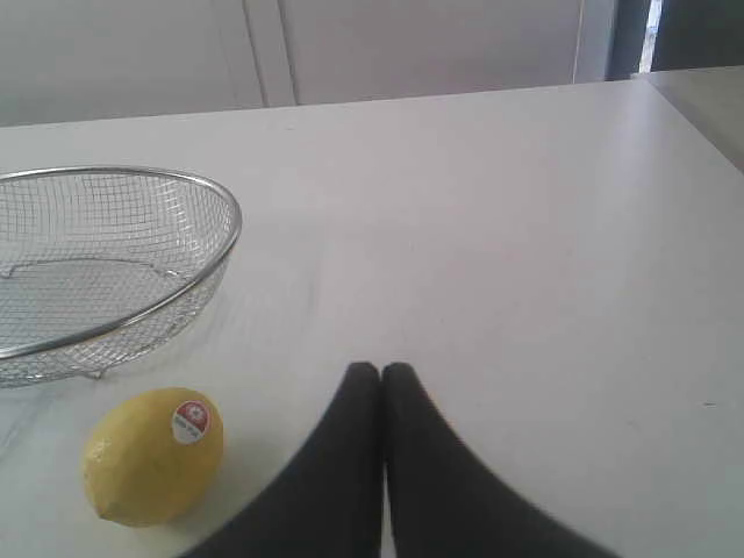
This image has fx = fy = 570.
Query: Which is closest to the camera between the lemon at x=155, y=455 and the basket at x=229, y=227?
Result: lemon
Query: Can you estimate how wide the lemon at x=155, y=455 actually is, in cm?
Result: 6.0
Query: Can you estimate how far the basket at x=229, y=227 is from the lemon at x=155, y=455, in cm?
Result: 16.1
